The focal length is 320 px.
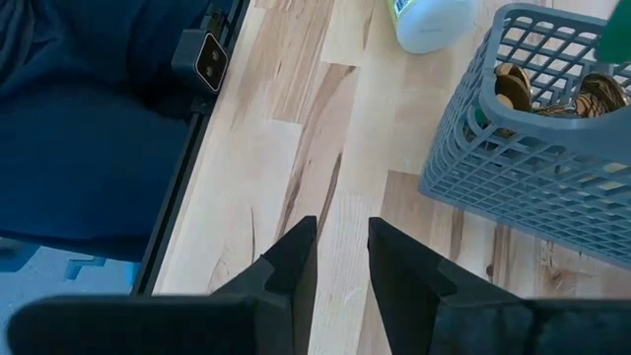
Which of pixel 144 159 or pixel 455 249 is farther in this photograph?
pixel 144 159

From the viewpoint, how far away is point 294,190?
11.54 inches

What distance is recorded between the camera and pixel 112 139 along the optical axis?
0.449 meters

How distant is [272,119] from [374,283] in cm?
24.5

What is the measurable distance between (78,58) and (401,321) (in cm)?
58.0

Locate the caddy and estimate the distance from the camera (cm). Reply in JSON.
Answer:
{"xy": [533, 169], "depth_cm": 15.5}

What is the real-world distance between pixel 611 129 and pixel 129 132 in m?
0.508

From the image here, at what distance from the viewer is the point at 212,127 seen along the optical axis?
0.322 metres

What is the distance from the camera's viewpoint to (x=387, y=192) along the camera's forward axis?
28.5 cm

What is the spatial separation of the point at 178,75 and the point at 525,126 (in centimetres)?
27.7

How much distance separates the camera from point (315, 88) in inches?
12.64

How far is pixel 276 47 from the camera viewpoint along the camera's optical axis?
34.0cm

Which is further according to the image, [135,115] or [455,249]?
[135,115]

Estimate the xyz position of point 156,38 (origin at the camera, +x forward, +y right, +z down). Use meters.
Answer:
(0.507, -0.251, -0.218)

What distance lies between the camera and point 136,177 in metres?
0.454

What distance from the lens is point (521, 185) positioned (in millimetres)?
178

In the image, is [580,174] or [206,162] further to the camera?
[206,162]

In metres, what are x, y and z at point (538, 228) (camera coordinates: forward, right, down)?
(0.234, 0.165, 0.038)
